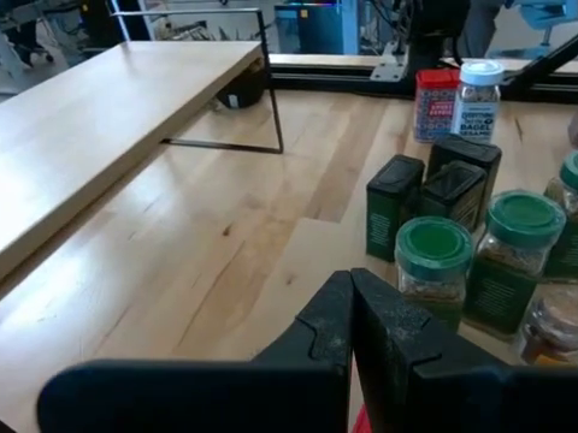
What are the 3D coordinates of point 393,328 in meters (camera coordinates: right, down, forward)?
(0.019, 0.020, 0.069)

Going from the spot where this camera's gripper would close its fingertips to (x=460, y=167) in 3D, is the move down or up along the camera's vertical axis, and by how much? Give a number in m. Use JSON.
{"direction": "up", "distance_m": 0.061}

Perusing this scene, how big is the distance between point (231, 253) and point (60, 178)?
177 mm

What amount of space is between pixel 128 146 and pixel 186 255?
0.493 ft

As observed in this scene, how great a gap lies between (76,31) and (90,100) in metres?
3.648

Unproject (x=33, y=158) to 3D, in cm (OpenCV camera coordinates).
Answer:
(-18.3, -4.2, 28.7)

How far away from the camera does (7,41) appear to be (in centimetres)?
340.8

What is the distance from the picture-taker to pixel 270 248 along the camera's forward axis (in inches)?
15.57

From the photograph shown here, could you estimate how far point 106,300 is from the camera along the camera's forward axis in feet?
1.219

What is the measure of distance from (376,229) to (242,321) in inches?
5.53

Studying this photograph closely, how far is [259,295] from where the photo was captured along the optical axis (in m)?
0.352

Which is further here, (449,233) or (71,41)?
(71,41)

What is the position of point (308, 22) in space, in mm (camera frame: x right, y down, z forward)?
(119, -1148, 2300)

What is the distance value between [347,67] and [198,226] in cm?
44.0

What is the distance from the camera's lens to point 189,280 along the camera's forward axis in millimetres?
376

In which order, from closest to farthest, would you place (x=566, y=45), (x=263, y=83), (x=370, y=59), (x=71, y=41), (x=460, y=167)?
1. (x=460, y=167)
2. (x=566, y=45)
3. (x=263, y=83)
4. (x=370, y=59)
5. (x=71, y=41)

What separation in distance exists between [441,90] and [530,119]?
163mm

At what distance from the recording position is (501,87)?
57.0 centimetres

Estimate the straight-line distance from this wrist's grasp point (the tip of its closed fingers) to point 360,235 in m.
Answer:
0.291

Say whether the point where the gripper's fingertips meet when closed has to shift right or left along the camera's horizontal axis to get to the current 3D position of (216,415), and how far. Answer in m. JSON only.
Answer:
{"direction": "left", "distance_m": 0.023}

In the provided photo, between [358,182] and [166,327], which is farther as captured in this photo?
[358,182]

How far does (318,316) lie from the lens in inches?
2.93

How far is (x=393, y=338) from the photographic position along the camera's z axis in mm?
66

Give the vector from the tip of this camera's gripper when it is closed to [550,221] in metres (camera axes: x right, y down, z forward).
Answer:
(0.143, -0.017, 0.119)

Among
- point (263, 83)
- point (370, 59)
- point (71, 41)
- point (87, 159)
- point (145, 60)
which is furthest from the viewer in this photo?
point (71, 41)

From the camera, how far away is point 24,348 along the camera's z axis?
0.341m
